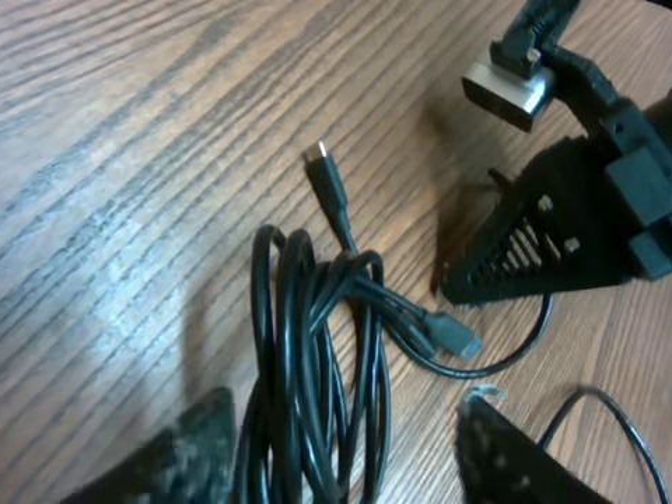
left or right from the gripper to the small plug at 450,333: right
gripper approach offset of the small plug at 450,333: 4 inches
